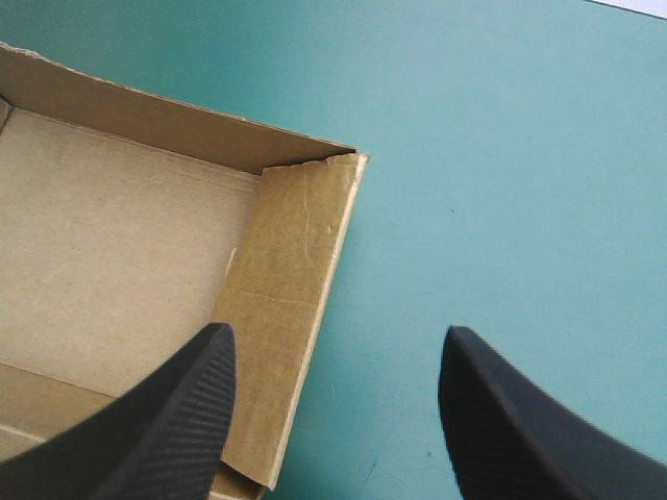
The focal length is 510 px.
(1) Which is the more faraway one, the spot at (499, 334) or the spot at (453, 366)?
Solution: The spot at (499, 334).
(2) Based on this photo, what's the distance between the spot at (577, 192) and the spot at (397, 259)?
Solution: About 14.6 centimetres.
(3) Tell me the distance between the spot at (533, 360) and the spot at (499, 334).
Solution: About 2.8 centimetres.
(4) Quick one: depth of the spot at (42, 336)?
Solution: About 35.7 centimetres.
(5) what is distance between the spot at (42, 336) and the spot at (22, 368)
Solution: About 2.3 centimetres.
(6) At what distance from the camera does the spot at (533, 360) appear?
Solution: About 36.0 centimetres.
(7) What's the camera's distance to the spot at (577, 192)?
Solution: About 39.0 centimetres.
